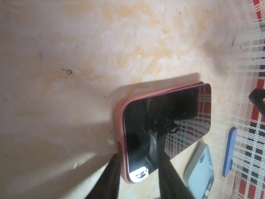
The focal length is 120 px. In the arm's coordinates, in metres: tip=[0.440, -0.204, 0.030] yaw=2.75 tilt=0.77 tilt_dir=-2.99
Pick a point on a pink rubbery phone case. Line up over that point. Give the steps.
Pink rubbery phone case: at (120, 117)
Going straight down, the gripper lands at: (134, 158)
Error right in the picture ~ -0.012 m
Error up in the picture ~ 0.034 m
Picture right, in the arm's axes = (cos(yaw), sin(yaw)) = (cos(2.75), sin(2.75)) = (-0.924, 0.382)
Picture up, in the arm's axes = (-sin(yaw), cos(yaw)) = (-0.382, -0.924)
Move = error right * picture right + error up * picture up = -0.012 * (-0.924, 0.382) + 0.034 * (-0.382, -0.924) = (-0.002, -0.036) m
New position = tip + move = (0.440, -0.204) + (-0.002, -0.036) = (0.438, -0.240) m
Length of the move = sqrt((-0.002)**2 + (-0.036)**2) = 0.036 m
Lined up before moving (within 0.02 m)? 0.036 >= 0.02, so no
